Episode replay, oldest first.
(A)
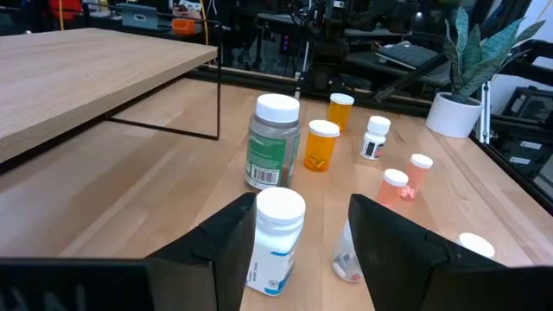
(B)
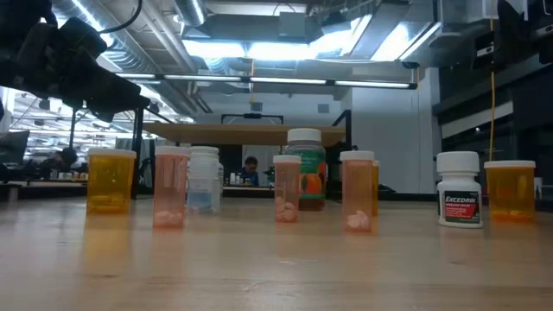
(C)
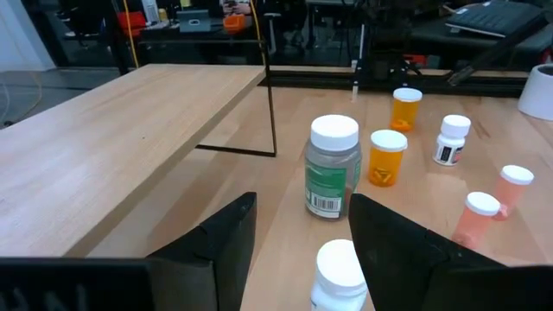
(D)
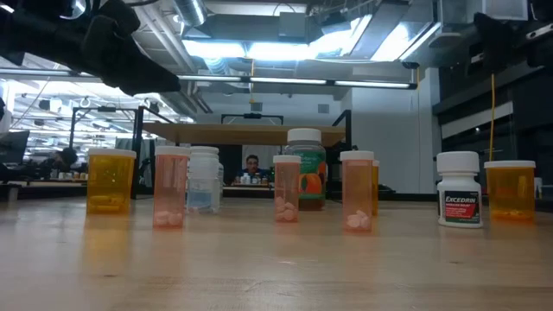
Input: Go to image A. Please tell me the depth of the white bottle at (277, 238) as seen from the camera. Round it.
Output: 0.21 m
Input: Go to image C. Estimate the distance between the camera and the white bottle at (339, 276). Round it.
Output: 0.19 m
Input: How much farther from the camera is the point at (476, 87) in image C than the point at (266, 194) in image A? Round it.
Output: 0.43 m
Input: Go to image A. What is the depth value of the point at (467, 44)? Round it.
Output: 0.60 m
